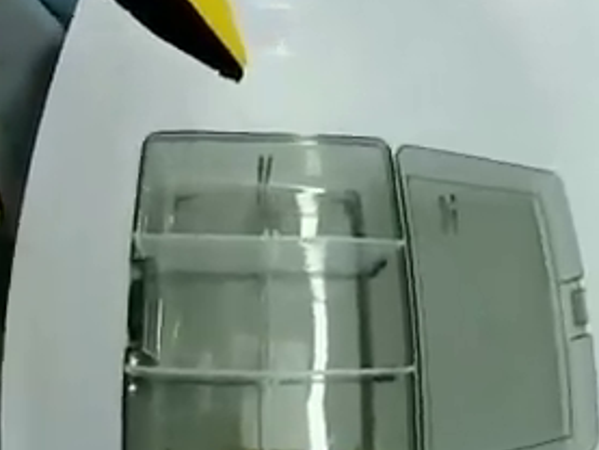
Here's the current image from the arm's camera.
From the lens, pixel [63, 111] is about 25.1 centimeters away.
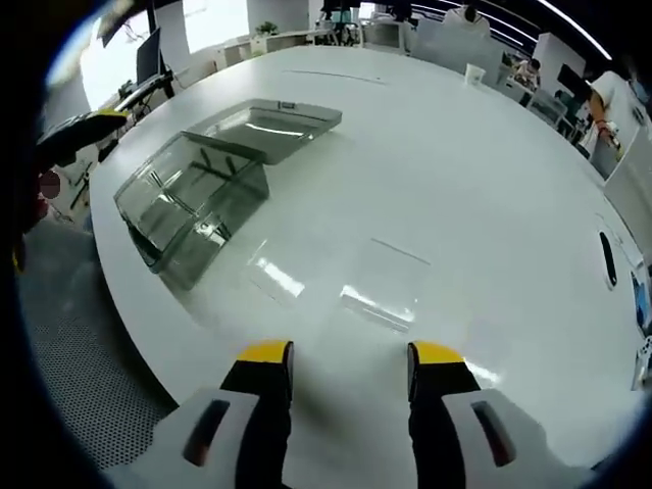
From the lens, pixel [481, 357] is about 10.6 centimeters away.
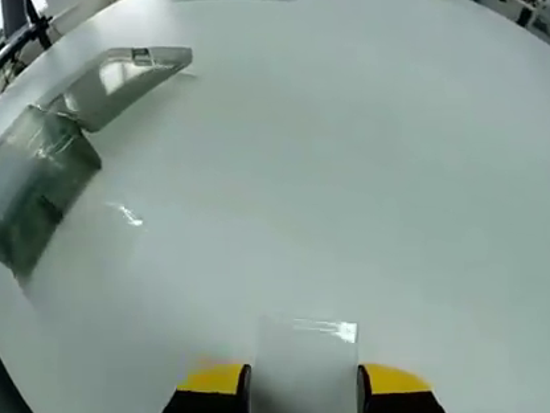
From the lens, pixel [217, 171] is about 17.5 centimeters away.
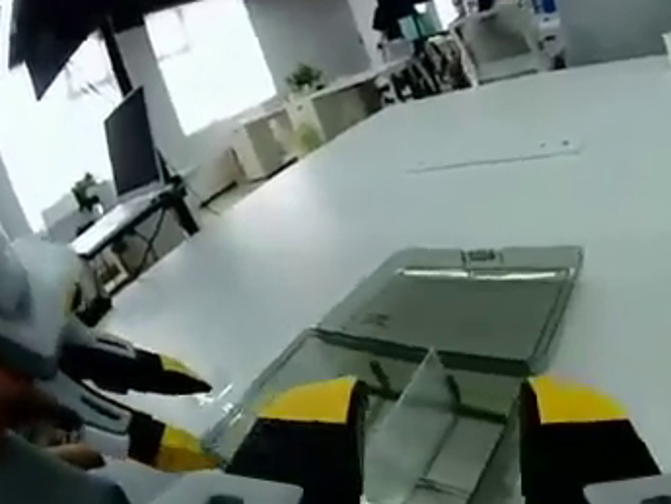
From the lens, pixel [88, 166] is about 361.6 centimeters away.
